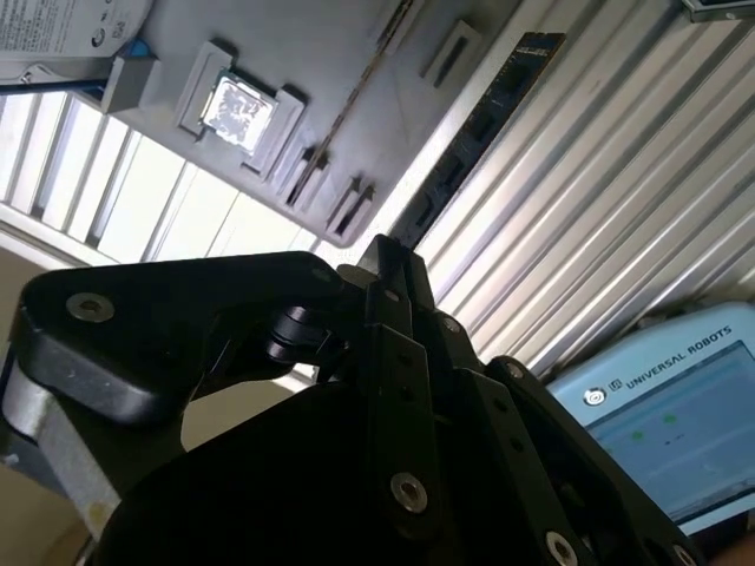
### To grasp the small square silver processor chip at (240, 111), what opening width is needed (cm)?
3.5 cm

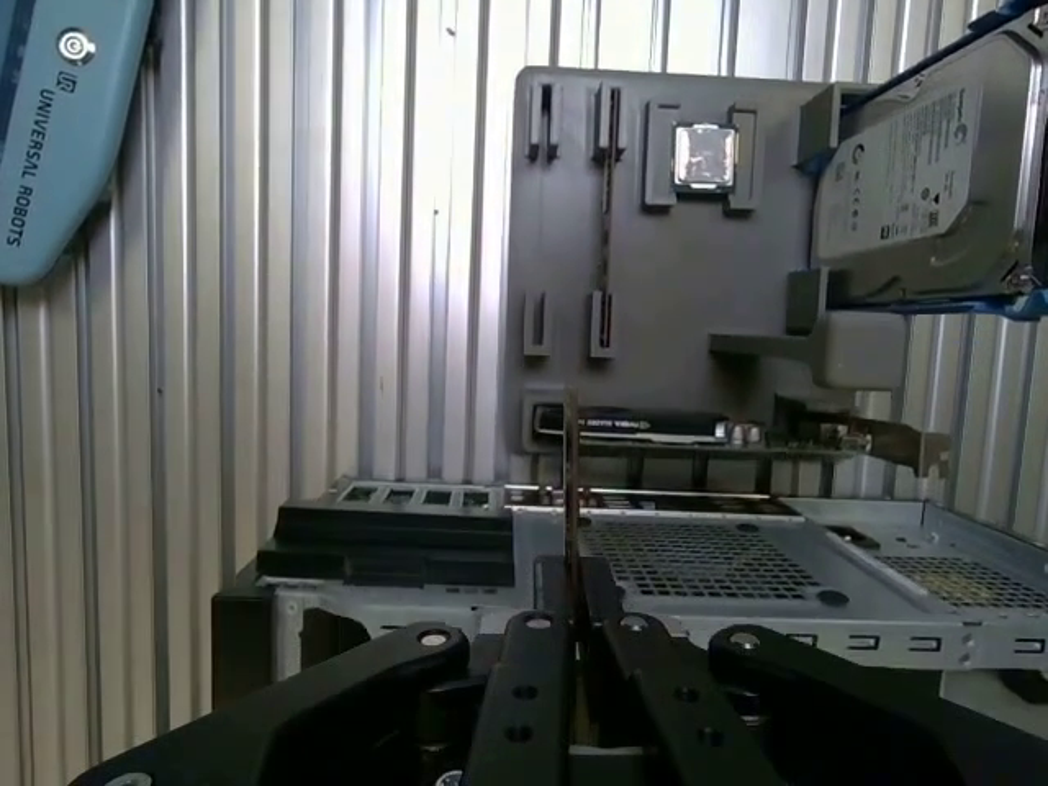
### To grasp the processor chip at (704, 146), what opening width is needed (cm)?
3.3 cm

